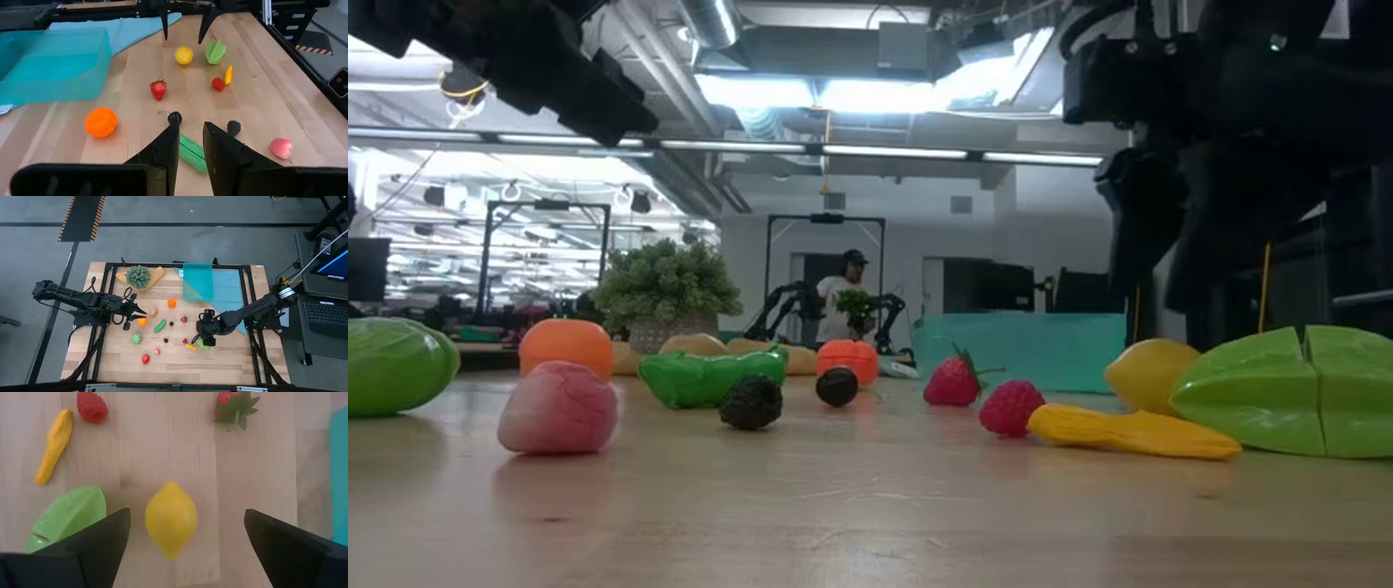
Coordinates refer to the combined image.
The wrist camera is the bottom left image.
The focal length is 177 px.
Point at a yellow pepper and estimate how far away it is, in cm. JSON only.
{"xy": [53, 444], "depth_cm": 14.2}
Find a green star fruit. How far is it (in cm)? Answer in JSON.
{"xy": [71, 515], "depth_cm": 12.3}
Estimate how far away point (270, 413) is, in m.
0.19
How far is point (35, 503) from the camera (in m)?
0.15
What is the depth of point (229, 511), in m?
0.18
